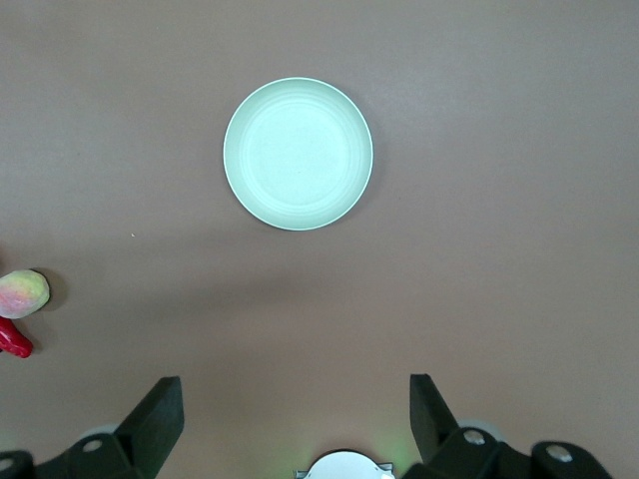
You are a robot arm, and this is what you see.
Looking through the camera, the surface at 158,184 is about 61.9 cm away.
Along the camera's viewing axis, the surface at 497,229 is 62.0 cm out.
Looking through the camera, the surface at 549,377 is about 67.0 cm away.
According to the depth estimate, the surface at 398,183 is 61.0 cm from the camera.
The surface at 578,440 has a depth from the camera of 69.3 cm.
